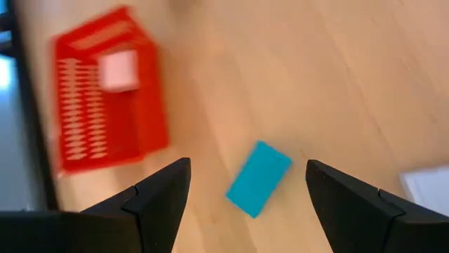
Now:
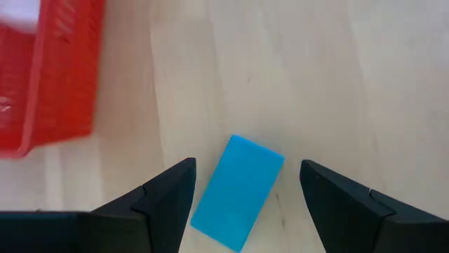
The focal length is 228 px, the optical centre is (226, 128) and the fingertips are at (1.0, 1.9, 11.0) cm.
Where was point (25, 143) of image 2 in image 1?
[140, 153]
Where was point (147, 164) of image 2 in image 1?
[210, 160]
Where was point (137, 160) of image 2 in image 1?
[203, 158]
